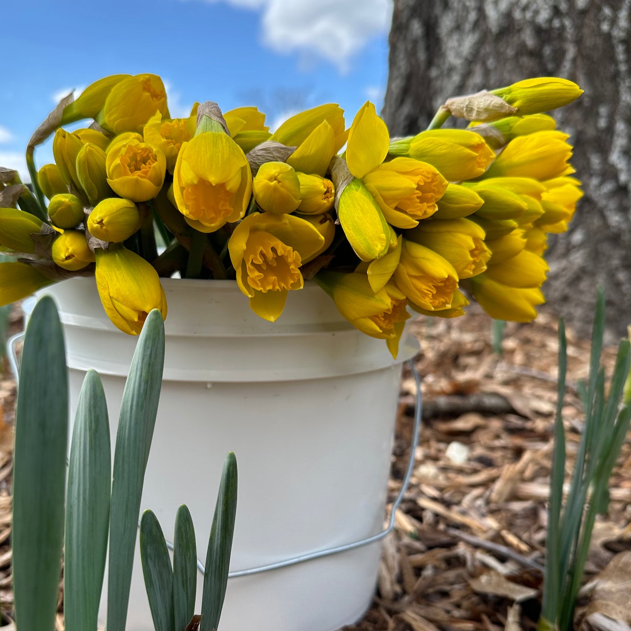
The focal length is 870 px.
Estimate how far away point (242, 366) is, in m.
0.471
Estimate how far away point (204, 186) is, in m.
0.404
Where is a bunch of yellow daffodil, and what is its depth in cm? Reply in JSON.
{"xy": [275, 208], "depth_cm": 41.5}
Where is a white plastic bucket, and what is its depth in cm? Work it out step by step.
Position in the image: (274, 435)
Edges: (174, 280), (349, 622)
Size in pixels = √((349 - 174)² + (622 - 280)²) = 384 px
True size ≈ 22.1 cm
Distance = focal length · true size / size in pixels = 870 · 22.1 / 384 = 50.1 cm
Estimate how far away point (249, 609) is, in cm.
52.9
